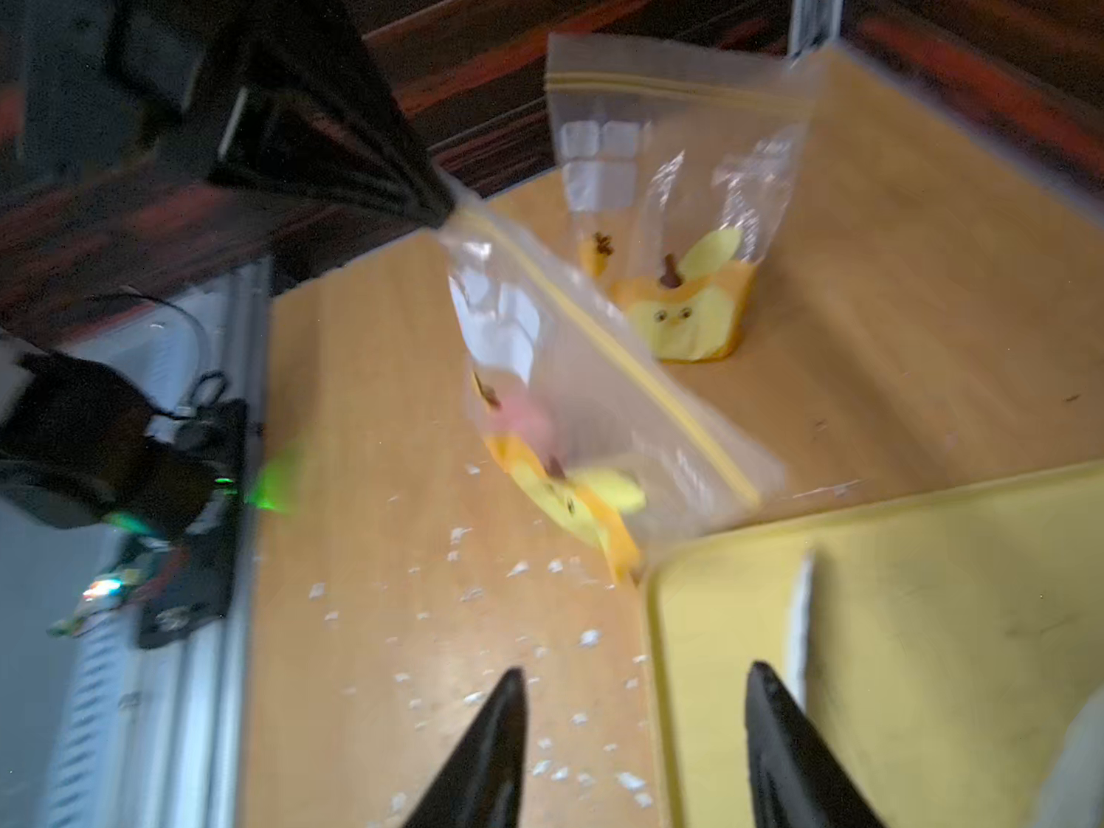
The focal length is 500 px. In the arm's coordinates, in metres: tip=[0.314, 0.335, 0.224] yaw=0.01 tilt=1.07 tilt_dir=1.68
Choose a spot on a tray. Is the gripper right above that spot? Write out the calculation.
Tray: at (980, 583)
Spot straight below the gripper: (695, 744)
Error right in the picture ≈ 0.164 m
Error up in the picture ≈ 0.070 m
Picture right, in the arm's axes = (cos(yaw), sin(yaw)) = (cos(0.01), sin(0.01)) = (1.000, 0.010)
Picture up, in the arm's axes = (-sin(yaw), cos(yaw)) = (-0.010, 1.000)
Move = error right × picture right + error up × picture up = 0.164 × (1.000, 0.010) + 0.070 × (-0.010, 1.000) = (0.163, 0.072) m
Goal = tip + move = (0.314, 0.335) + (0.163, 0.072) = (0.477, 0.407) m
Length of the move = √(0.163² + 0.072²) = 0.178 m
Lined up (within 0.02 m)? 0.178 ≥ 0.02, so no
